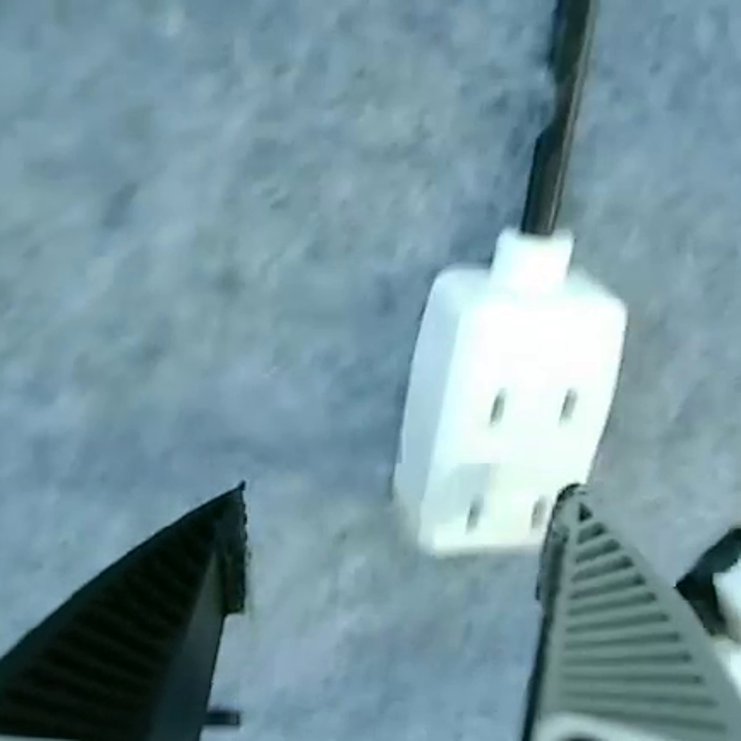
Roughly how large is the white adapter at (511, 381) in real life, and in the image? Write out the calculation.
Actual size ~ 5.8 cm
Opposite edges: (475, 551), (543, 237)
Apparent size = sqrt((543 - 475)**2 + (551 - 237)**2) = 321 px
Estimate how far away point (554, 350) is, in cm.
12.5
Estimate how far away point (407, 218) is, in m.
0.12
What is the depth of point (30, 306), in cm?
12.5
